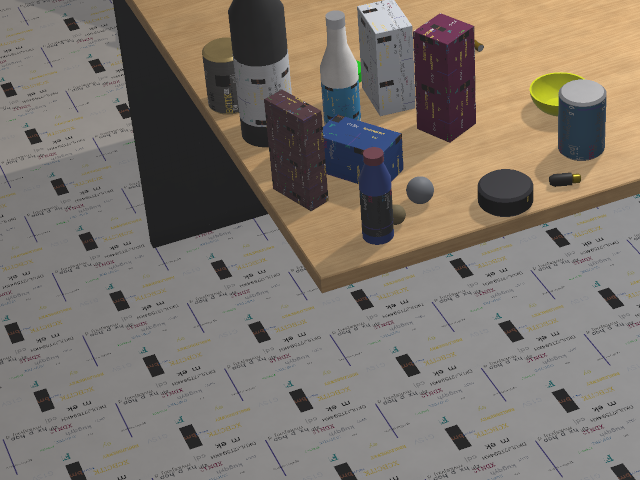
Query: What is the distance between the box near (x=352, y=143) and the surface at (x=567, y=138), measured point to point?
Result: About 1.1 feet apart.
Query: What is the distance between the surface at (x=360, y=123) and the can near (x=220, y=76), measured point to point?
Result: About 0.9 feet apart.
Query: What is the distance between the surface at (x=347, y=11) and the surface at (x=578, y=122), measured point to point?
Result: About 2.0 feet apart.
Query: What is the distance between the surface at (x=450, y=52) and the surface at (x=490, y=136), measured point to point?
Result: About 0.6 feet apart.
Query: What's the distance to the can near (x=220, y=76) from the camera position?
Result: Looks like 10.0 feet.
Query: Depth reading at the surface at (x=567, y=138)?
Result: I'd say 9.5 feet.
